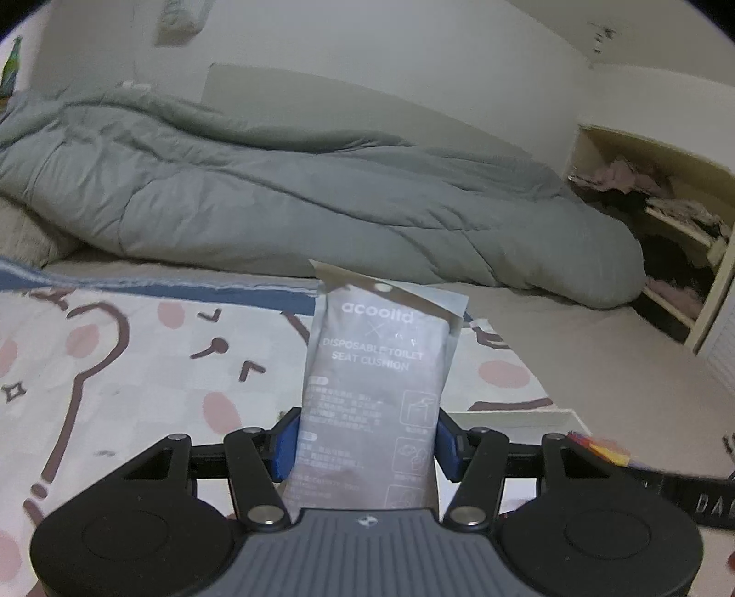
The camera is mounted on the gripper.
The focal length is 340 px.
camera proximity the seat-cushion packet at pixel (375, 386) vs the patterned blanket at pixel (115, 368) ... The seat-cushion packet
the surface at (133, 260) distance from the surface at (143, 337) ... 27.7cm
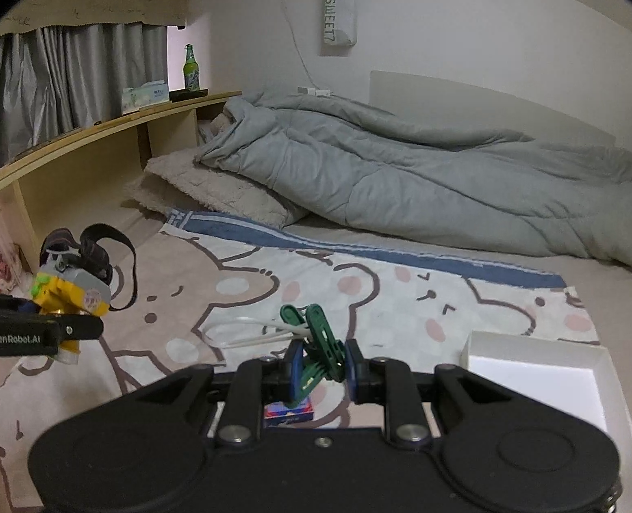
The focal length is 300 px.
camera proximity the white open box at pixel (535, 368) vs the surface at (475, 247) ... The white open box at pixel (535, 368)
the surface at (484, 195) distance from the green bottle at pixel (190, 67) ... 123.5cm
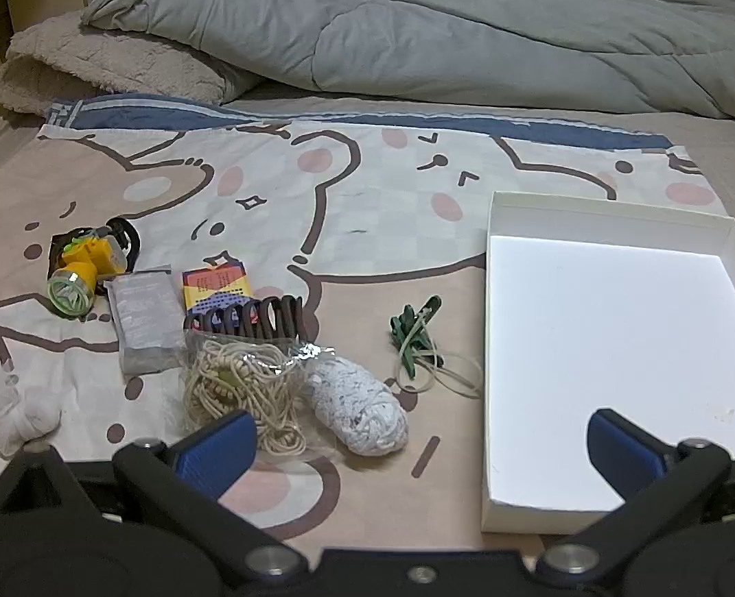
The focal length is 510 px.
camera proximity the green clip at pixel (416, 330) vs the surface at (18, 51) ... The green clip at pixel (416, 330)
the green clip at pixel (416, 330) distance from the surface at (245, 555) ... 33.9cm
